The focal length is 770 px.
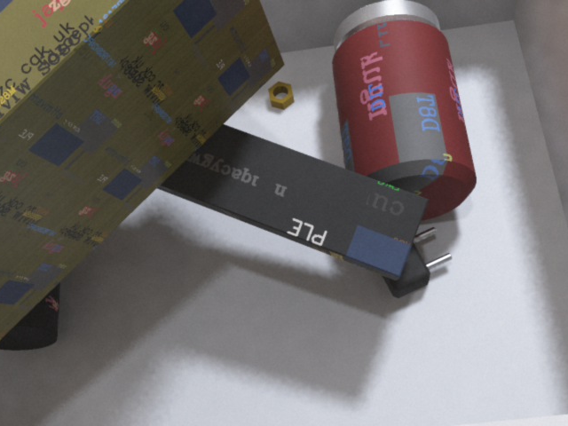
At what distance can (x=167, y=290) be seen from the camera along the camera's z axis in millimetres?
484

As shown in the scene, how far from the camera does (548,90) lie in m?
0.473

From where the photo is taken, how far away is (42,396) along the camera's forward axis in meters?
0.465

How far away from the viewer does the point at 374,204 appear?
1.285ft

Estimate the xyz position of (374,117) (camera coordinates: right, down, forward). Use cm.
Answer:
(5.2, -5.4, 43.8)

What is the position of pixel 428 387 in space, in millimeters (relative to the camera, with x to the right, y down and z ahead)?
(82, 99, 439)

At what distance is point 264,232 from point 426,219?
0.102 m

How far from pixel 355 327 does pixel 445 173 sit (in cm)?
10.7

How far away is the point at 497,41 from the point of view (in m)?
0.533

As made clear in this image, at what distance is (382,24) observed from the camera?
46.0 cm

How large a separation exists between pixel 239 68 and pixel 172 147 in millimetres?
51

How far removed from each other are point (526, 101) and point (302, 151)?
152 mm

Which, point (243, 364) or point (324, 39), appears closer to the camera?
point (243, 364)

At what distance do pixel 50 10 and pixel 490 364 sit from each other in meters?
0.308

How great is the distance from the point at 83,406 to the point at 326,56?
284 millimetres

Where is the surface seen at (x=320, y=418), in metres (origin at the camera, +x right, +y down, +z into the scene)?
(0.021, 0.117, 0.439)

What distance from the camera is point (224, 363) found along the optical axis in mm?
460

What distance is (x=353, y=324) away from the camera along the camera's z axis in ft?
1.509

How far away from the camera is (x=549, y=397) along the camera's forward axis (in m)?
0.429
